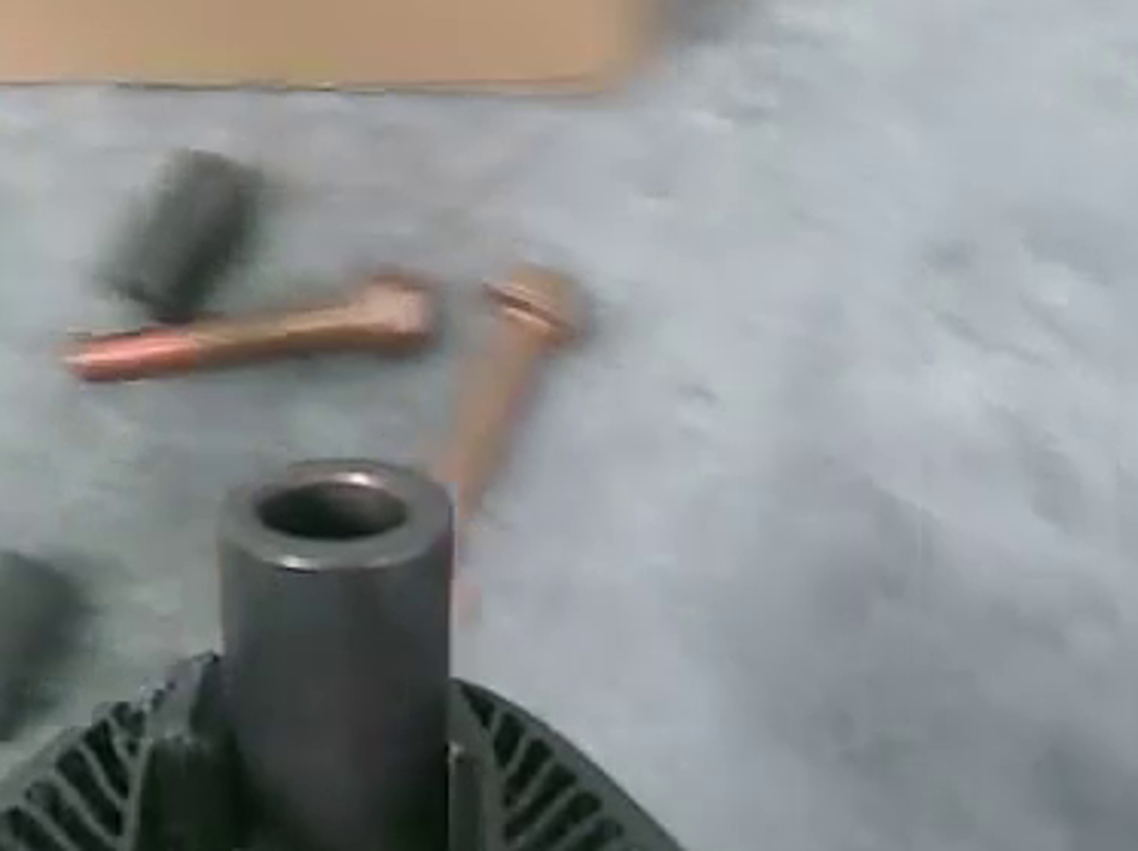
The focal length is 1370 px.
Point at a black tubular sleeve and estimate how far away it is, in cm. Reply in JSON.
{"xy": [337, 666], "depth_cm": 11.4}
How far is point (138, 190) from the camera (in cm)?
30.6
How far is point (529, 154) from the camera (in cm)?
29.4
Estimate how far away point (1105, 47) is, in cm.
28.2
